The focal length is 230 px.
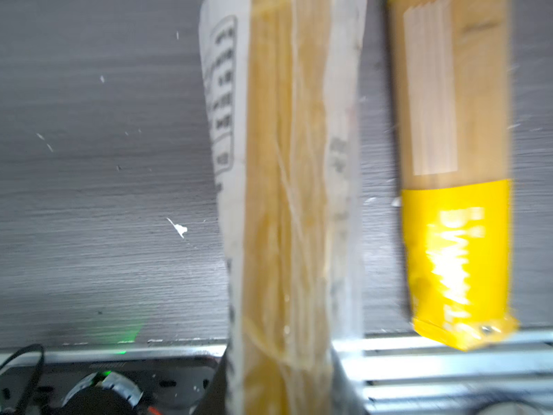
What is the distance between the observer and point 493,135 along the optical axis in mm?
164

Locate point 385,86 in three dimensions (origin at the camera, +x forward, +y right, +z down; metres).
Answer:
(0.182, 0.087, -0.091)

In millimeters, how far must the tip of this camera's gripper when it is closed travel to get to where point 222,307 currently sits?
136

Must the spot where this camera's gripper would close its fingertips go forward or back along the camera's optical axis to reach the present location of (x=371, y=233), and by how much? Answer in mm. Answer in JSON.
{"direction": "forward", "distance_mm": 108}

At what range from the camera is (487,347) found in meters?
0.223

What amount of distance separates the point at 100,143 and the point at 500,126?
12.12 inches

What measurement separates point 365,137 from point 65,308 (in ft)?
0.991

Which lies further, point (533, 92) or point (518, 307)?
point (518, 307)

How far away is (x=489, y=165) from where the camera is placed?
0.166 meters

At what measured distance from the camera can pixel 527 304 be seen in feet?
0.715

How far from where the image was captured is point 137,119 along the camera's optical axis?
0.187 metres

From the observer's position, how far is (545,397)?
229 mm

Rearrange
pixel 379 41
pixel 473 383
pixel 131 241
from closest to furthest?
pixel 379 41
pixel 131 241
pixel 473 383

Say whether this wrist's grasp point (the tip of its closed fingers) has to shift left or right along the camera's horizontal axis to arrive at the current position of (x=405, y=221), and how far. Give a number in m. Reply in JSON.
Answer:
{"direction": "right", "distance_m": 0.107}

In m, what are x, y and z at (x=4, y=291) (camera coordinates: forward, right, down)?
(0.212, -0.244, 0.070)

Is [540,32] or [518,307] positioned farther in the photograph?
[518,307]

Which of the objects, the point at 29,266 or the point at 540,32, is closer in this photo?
the point at 540,32

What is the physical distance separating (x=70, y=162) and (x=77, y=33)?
0.093 m

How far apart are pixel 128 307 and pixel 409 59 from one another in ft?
0.980

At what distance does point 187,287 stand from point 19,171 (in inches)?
6.54

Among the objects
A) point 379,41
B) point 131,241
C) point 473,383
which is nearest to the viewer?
point 379,41

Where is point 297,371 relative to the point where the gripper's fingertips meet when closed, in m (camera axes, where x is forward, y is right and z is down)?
(-0.041, 0.005, -0.012)

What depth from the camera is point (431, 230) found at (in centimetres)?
17.5

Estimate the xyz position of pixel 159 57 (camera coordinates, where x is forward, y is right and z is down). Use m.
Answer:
(0.178, -0.092, -0.110)

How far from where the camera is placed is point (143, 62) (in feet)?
0.588

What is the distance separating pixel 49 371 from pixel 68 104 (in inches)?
8.94

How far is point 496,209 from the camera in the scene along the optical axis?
0.171 meters
